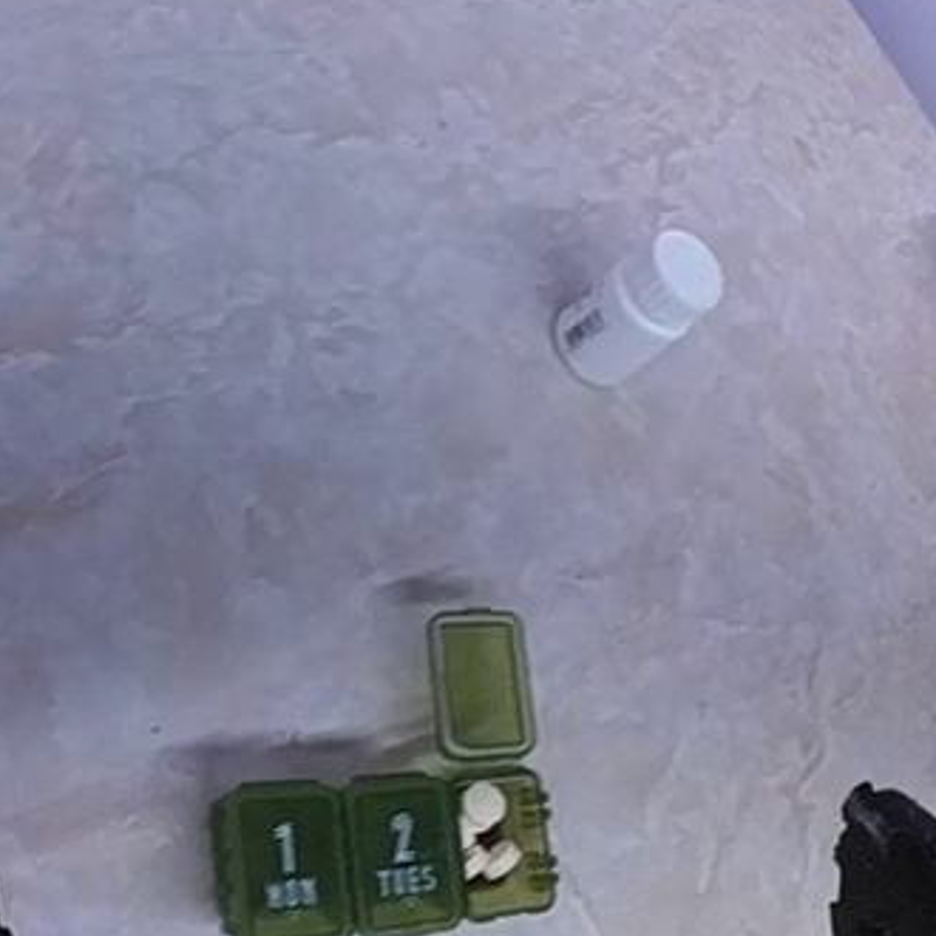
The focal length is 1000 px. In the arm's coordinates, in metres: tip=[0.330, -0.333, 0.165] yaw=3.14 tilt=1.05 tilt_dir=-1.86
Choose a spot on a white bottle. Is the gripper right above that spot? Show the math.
White bottle: at (656, 293)
Where the gripper would land: (140, 881)
Offset right in the image ≈ 0.137 m
Offset up in the image ≈ 0.172 m
Image right, in the arm's axes = (cos(yaw), sin(yaw)) = (cos(3.14), sin(3.14)) = (-1.000, 0.002)
Image up, in the arm's axes = (-sin(yaw), cos(yaw)) = (-0.002, -1.000)
Move = offset right * image right + offset up * image up = 0.137 * (-1.000, 0.002) + 0.172 * (-0.002, -1.000) = (-0.137, -0.172) m
New position = tip + move = (0.330, -0.333) + (-0.137, -0.172) = (0.193, -0.505) m
Distance to move = sqrt((-0.137)^2 + (-0.172)^2) = 0.220 m
Lined up (within 0.02 m)? 0.220 >= 0.02, so no
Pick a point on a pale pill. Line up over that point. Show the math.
Pale pill: at (486, 804)
Where the gripper would land: (140, 881)
Offset right in the image ≈ 0.084 m
Offset up in the image ≈ 0.021 m
Image right, in the arm's axes = (cos(yaw), sin(yaw)) = (cos(3.14), sin(3.14)) = (-1.000, 0.002)
Image up, in the arm's axes = (-sin(yaw), cos(yaw)) = (-0.002, -1.000)
Move = offset right * image right + offset up * image up = 0.084 * (-1.000, 0.002) + 0.021 * (-0.002, -1.000) = (-0.084, -0.021) m
New position = tip + move = (0.330, -0.333) + (-0.084, -0.021) = (0.246, -0.354) m
Distance to move = sqrt((-0.084)^2 + (-0.021)^2) = 0.087 m
Lined up before the move (within 0.02 m)? 0.087 >= 0.02, so no
